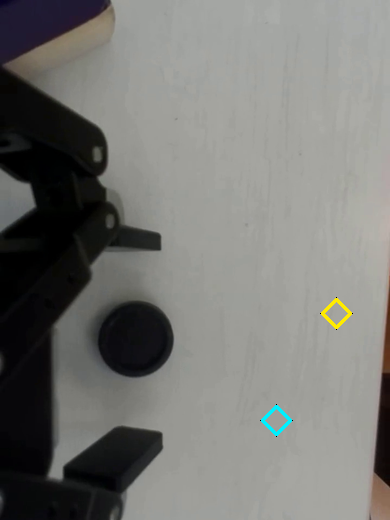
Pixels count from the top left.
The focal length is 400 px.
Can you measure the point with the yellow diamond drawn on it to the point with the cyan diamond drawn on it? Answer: That's roughly 0.058 meters.
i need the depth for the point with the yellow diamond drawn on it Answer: 0.186 meters from the camera.
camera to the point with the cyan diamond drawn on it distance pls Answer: 0.184 meters.
